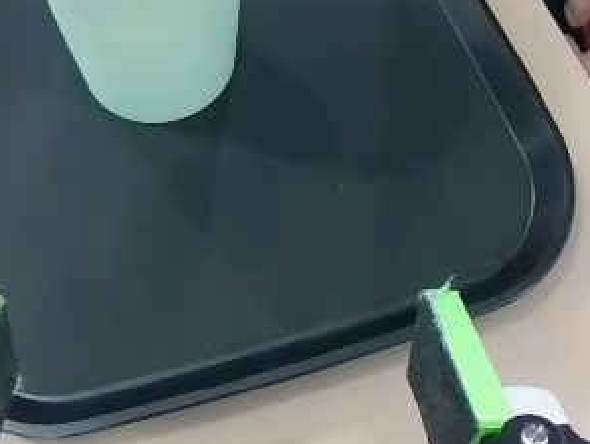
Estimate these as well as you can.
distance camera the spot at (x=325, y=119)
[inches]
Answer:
About 11.8 in.
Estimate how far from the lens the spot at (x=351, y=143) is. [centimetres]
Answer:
About 29.7 cm.
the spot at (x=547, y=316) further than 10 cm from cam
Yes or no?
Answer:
Yes.
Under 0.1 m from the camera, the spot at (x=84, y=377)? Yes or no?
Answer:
No.
